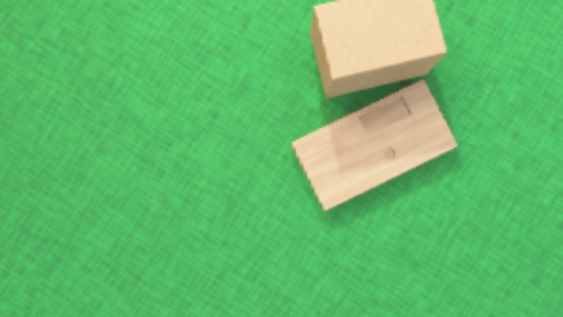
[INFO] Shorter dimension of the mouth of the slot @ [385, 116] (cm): 1.7
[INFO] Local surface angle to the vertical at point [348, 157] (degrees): 90
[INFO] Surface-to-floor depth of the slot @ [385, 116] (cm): 0.6
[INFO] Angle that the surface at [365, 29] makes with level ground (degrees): 0
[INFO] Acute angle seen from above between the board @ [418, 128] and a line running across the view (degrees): 26
